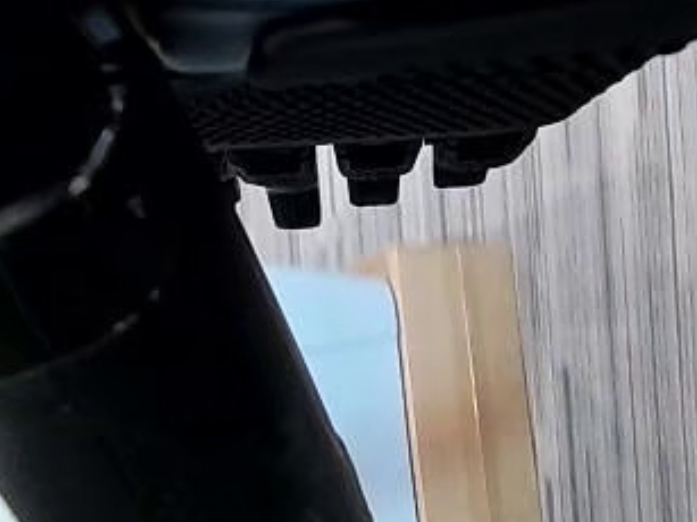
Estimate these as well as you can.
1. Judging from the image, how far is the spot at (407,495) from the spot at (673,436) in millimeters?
~295mm
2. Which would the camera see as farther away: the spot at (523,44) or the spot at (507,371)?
the spot at (507,371)
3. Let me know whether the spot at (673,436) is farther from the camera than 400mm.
yep
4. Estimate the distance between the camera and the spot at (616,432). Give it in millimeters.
~814mm
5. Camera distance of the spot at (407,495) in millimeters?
~781mm
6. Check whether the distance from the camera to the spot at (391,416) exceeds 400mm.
yep
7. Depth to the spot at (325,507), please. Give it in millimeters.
~68mm
